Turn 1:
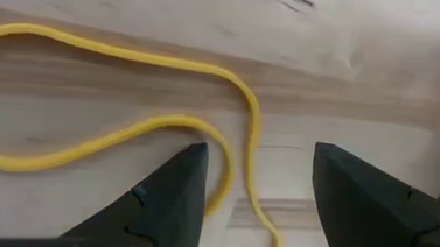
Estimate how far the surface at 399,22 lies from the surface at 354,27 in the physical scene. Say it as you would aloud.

Fifteen millimetres

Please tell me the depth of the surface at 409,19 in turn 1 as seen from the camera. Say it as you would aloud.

One hundred seven millimetres

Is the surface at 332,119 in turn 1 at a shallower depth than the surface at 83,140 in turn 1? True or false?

False

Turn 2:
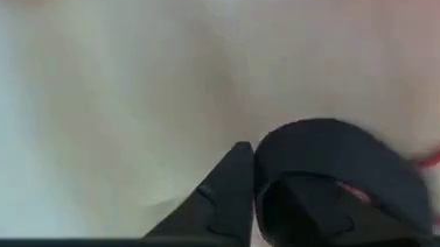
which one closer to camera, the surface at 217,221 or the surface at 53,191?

The surface at 217,221

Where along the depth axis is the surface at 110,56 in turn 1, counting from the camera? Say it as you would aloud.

Eighty-six millimetres

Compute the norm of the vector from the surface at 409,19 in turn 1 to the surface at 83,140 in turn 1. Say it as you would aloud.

Ninety-five millimetres

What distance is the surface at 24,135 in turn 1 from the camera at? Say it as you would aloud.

Eighty-seven millimetres

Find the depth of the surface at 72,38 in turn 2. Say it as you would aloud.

One hundred twenty millimetres

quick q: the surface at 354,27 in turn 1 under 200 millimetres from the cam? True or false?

True

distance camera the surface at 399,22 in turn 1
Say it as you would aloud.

One hundred six millimetres

